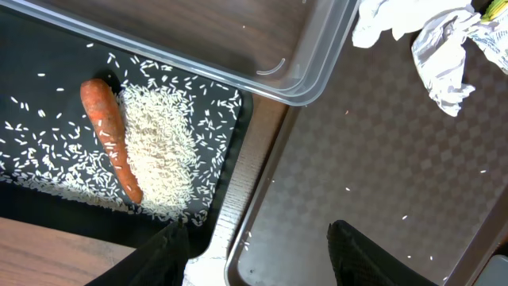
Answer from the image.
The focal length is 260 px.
1. am i left of the black tray at column 40, row 209
(Y/N)
N
2. Still short of the black tray at column 40, row 209 after the jaws advance 30 cm straight ahead? (Y/N)
N
